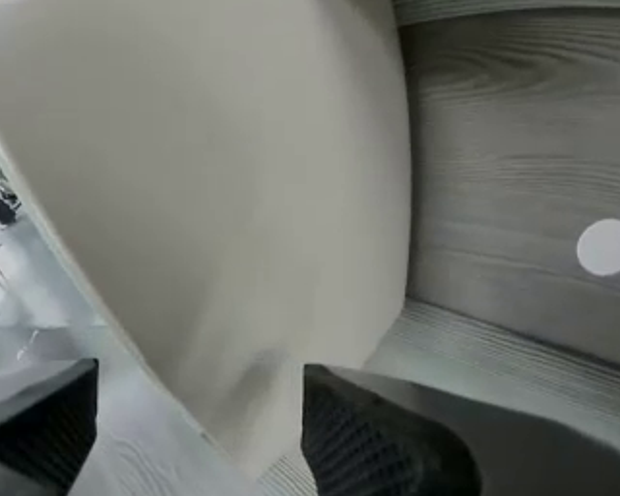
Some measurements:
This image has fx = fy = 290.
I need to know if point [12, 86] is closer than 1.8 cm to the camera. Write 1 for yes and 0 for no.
0

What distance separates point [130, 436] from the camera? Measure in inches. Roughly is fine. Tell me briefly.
Point [130, 436] sits 9 in from the camera.

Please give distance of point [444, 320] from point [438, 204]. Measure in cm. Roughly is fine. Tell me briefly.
The vector from point [444, 320] to point [438, 204] has a length of 13 cm.

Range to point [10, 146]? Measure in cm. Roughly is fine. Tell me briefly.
From where the picture was taken, point [10, 146] is about 4 cm away.

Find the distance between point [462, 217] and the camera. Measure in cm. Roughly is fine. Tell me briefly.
The z-distance from the camera to point [462, 217] is 27 cm.

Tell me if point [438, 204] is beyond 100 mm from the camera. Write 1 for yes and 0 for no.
1

